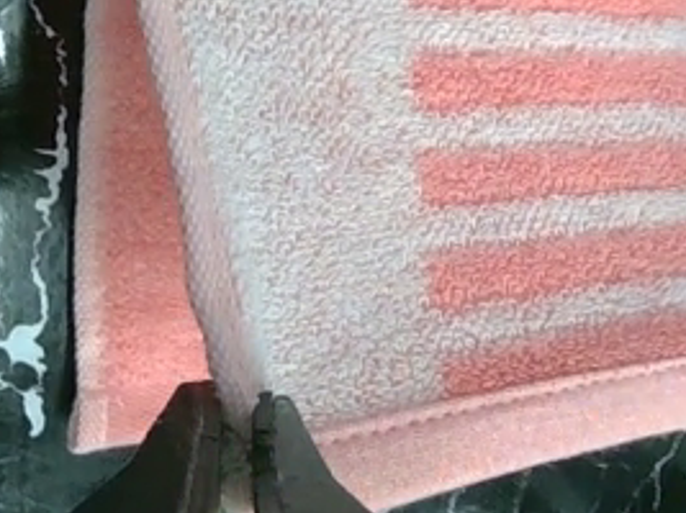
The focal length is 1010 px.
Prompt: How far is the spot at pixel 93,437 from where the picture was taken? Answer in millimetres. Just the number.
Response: 205

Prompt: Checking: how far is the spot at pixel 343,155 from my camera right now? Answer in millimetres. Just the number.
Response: 169

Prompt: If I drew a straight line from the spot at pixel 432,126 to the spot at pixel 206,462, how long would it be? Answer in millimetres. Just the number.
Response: 85

